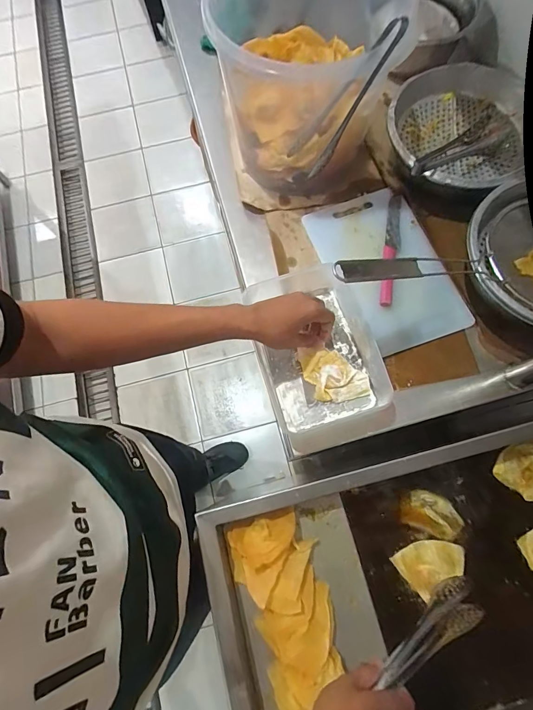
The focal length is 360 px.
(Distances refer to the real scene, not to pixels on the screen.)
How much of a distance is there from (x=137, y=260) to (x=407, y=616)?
1728 millimetres

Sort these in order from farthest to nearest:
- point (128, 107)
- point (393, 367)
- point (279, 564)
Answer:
point (128, 107)
point (393, 367)
point (279, 564)

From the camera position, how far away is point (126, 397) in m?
1.50

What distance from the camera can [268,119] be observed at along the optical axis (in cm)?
62.5

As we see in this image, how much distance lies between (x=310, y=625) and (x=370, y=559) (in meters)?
0.14

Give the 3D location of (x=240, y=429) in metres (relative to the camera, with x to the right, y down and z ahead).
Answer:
(-0.103, 0.301, 1.454)

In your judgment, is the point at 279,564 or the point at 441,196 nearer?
the point at 279,564

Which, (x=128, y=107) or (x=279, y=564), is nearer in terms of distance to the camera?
(x=279, y=564)

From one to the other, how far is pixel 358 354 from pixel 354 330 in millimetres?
54

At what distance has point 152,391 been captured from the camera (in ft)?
4.95

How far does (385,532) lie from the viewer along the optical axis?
606mm

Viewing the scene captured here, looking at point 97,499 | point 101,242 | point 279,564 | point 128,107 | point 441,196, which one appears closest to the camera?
point 97,499

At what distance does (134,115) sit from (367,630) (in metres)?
2.56

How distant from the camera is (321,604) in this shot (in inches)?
21.28

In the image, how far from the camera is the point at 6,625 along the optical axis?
0.658 ft

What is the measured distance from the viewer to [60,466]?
0.29m

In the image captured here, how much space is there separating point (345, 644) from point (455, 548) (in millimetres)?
232

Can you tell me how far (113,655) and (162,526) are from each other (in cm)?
15.6

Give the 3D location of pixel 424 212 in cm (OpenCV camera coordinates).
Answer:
(29.5, -26.7, 67.8)

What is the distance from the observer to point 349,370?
57.7 cm

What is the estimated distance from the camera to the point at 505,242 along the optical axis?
1.982 ft

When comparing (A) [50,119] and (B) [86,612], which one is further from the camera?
(A) [50,119]

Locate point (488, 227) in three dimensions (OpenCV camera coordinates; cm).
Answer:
(36.5, -21.0, 59.7)
